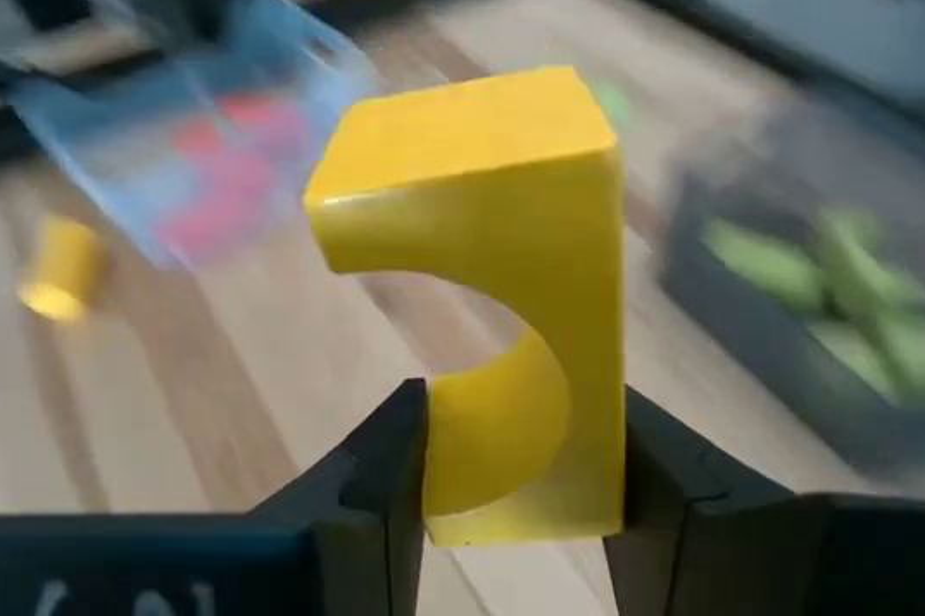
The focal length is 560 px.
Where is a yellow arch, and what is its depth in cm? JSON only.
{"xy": [463, 192], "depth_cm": 5.9}
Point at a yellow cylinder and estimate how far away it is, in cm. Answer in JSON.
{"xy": [57, 289], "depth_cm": 34.3}
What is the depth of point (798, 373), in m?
0.285
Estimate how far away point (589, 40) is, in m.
0.525
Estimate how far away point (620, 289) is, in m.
0.065
